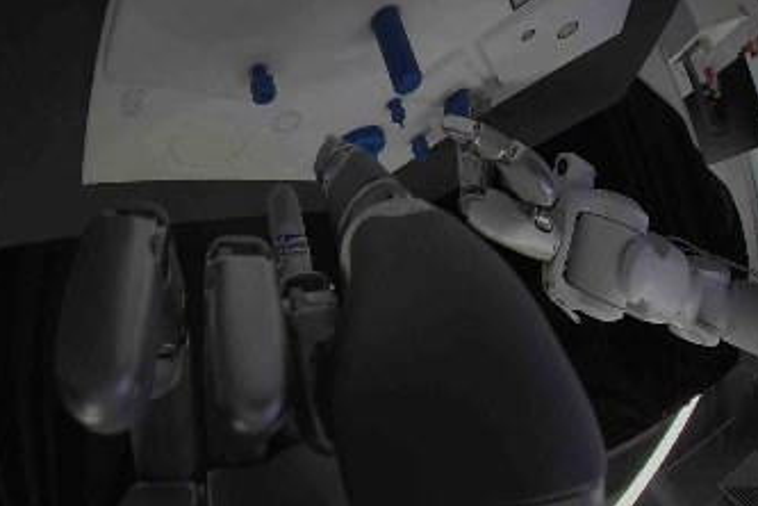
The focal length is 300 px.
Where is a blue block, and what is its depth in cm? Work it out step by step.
Pixel: (404, 69)
Opposite edges: (382, 10), (411, 92)
Span in the image = √((411 − 382)² + (92 − 10)²) = 87 px
Physical span ≈ 4.0 cm
Distance = focal length × physical span ÷ span in the image = 300 × 4.0 ÷ 87 = 13.8 cm
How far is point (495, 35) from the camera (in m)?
0.21
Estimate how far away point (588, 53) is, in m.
0.28
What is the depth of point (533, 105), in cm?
40.8
